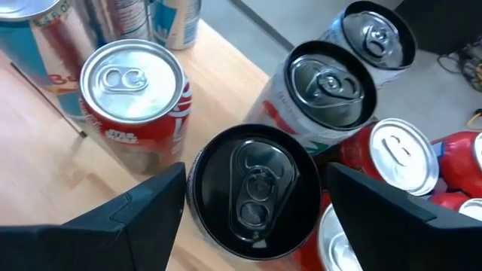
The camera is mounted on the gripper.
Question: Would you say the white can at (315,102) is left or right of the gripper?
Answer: Confirmed: right.

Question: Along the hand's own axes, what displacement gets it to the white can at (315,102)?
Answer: Shift 2.8 cm to the right, 2.7 cm up and 2.6 cm forward.

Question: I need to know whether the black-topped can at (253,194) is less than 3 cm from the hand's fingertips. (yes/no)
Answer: Yes.

